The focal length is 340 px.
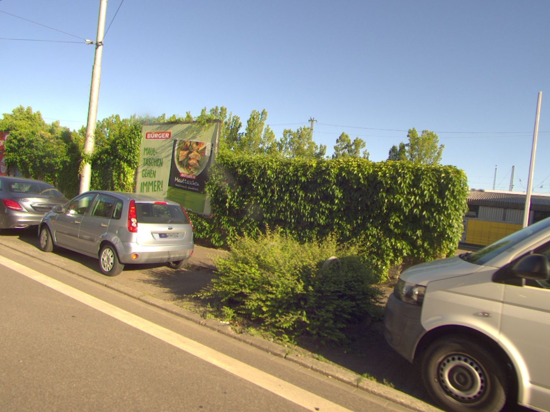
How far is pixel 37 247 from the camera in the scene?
26.7 ft

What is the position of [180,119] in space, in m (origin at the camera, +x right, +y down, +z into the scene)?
(-2.89, -2.57, 10.77)

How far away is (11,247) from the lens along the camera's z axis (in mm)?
7737

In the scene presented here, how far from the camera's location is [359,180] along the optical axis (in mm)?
7237

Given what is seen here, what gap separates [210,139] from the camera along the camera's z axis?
10.0m

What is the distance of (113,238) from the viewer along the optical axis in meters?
6.07

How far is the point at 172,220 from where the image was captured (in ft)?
21.8

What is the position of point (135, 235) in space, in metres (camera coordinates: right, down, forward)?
(-2.41, 0.50, 6.00)

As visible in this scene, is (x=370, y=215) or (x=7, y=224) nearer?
(x=370, y=215)

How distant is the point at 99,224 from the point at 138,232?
36.6 inches

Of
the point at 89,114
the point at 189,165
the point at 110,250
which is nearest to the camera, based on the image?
the point at 110,250

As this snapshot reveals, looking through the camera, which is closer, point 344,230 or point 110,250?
point 110,250

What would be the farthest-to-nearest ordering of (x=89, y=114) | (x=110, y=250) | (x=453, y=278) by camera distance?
(x=89, y=114), (x=110, y=250), (x=453, y=278)

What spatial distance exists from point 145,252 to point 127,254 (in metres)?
0.29

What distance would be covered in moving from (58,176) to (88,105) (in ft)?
11.9

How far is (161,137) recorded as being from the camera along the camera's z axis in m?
11.3

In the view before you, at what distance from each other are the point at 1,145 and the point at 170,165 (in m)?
13.1

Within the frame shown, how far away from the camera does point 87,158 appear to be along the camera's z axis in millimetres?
12920

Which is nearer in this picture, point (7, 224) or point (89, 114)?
point (7, 224)

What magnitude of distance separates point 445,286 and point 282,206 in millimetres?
5429

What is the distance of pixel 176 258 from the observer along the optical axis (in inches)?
257

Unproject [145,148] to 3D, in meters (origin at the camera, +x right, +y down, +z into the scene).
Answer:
(-4.32, -1.86, 11.74)

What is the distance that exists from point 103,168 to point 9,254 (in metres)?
6.23
